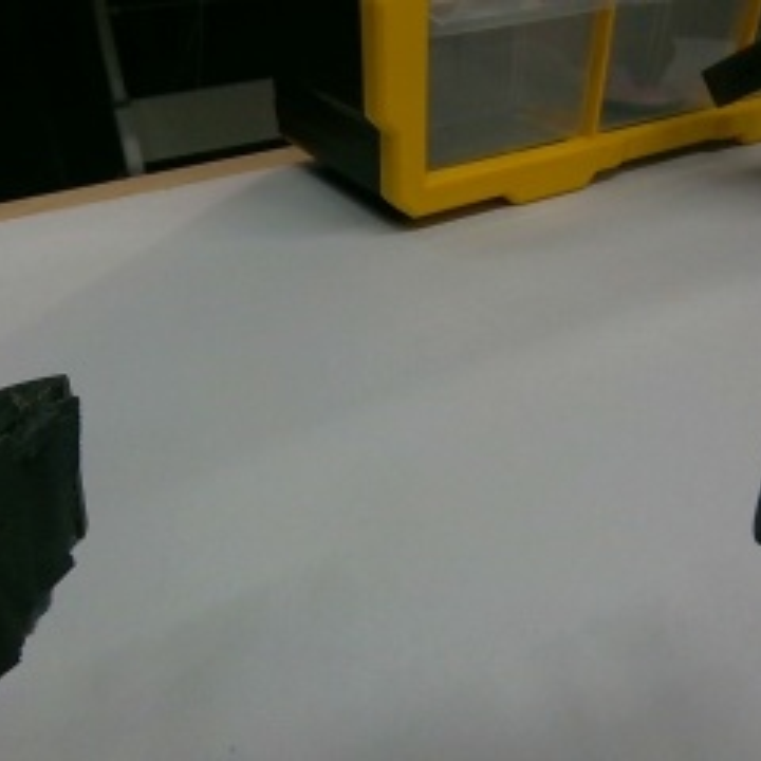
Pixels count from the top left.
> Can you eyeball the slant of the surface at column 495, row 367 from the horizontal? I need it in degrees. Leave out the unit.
0
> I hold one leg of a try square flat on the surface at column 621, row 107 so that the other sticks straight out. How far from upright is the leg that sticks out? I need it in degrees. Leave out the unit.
87
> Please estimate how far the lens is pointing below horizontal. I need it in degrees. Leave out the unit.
36
